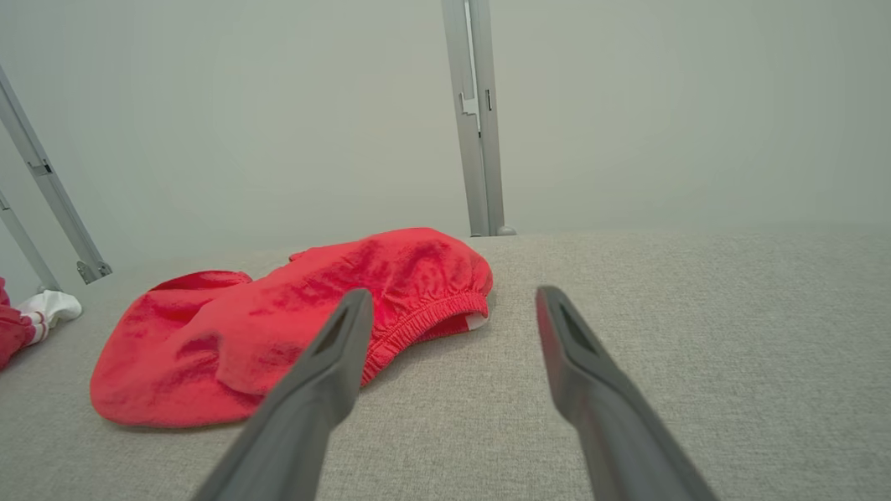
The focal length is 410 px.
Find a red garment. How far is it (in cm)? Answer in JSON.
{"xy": [214, 334], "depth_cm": 28.8}
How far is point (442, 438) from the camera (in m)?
0.248
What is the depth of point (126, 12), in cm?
77.0
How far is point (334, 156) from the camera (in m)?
0.826
